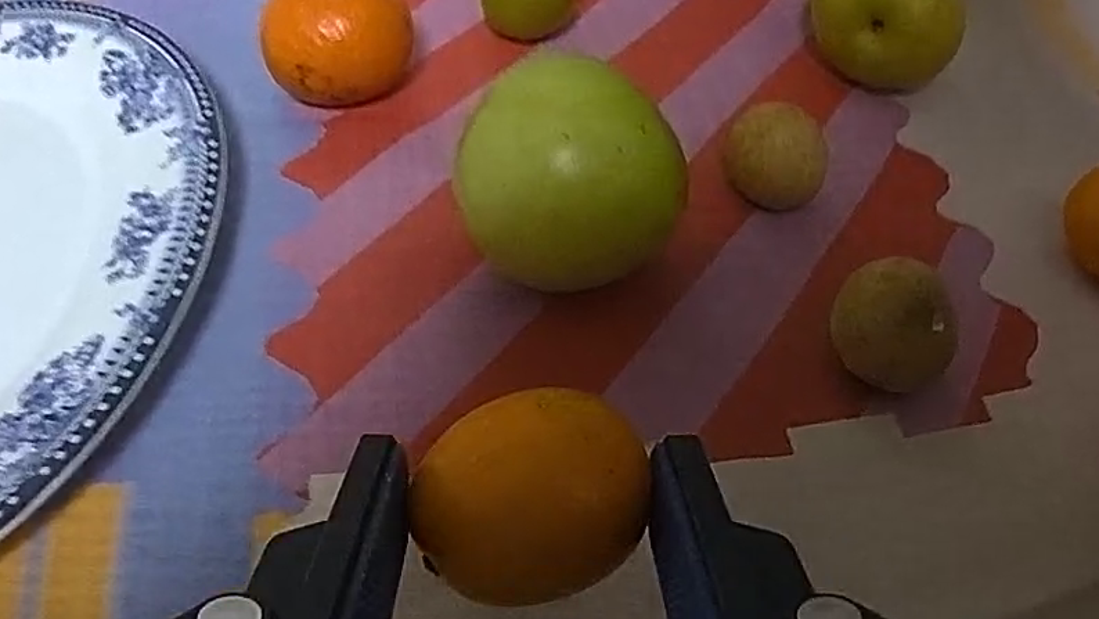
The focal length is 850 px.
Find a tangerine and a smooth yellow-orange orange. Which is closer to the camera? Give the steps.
Tangerine: at (338, 31), depth ≈ 21.5 cm
Smooth yellow-orange orange: at (533, 496), depth ≈ 10.6 cm
Comparison: 10.6 < 21.5
Closer: smooth yellow-orange orange
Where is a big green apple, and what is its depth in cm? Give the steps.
Location: (566, 169)
Endpoints: (513, 65), (619, 278)
Span in pixels = √((619 - 513)² + (278 - 65)²) = 238 px
Actual span ≈ 4.9 cm
Distance from the camera = focal length × actual span / span in pixels = 850 × 4.9 / 238 = 17.5 cm
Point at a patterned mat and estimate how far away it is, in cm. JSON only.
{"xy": [865, 184], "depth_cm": 22.1}
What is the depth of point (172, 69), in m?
0.224
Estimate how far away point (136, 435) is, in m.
0.160
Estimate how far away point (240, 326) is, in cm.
18.1
